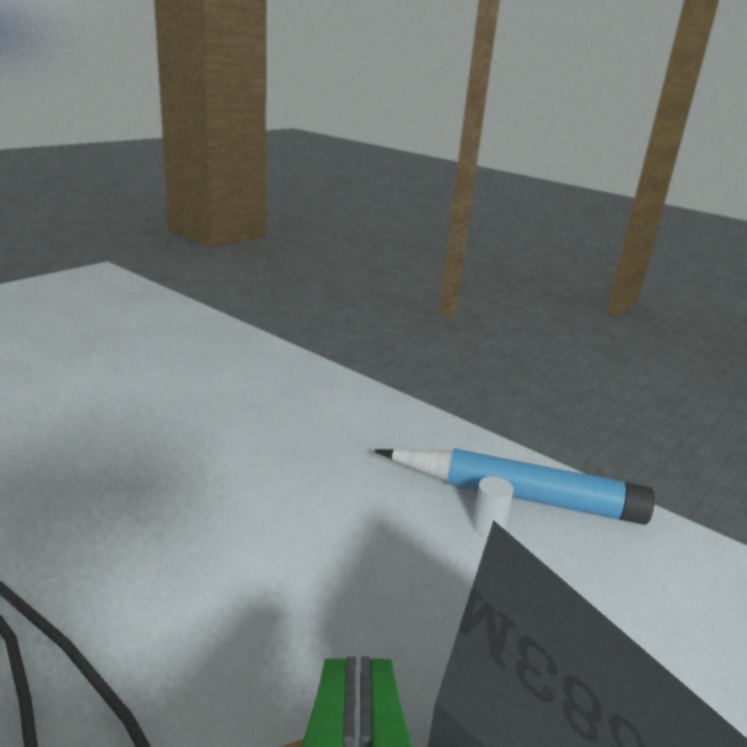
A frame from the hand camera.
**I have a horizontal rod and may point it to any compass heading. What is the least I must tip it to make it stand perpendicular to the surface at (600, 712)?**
roughly 58°

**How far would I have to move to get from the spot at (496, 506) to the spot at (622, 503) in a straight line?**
roughly 66 mm

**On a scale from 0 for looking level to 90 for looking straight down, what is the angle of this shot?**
roughly 27°

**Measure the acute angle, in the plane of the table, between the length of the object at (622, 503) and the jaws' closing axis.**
roughly 14°

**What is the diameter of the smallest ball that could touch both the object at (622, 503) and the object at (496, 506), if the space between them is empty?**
roughly 13 mm

